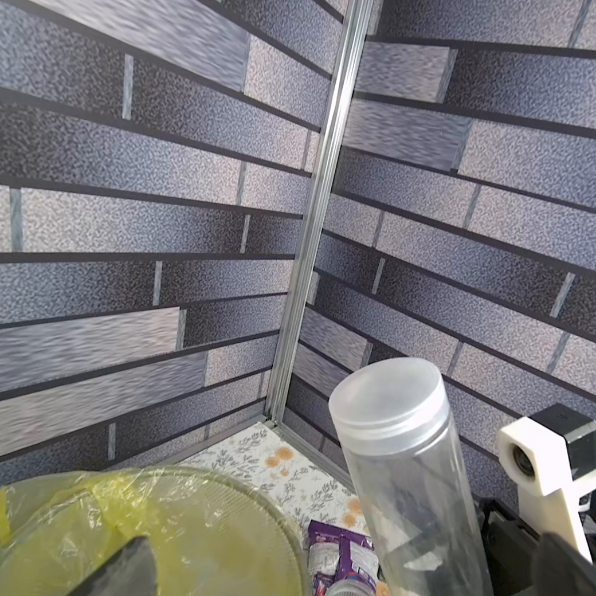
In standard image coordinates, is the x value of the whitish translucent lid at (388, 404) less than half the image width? no
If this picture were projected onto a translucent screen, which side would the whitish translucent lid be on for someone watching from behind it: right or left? left
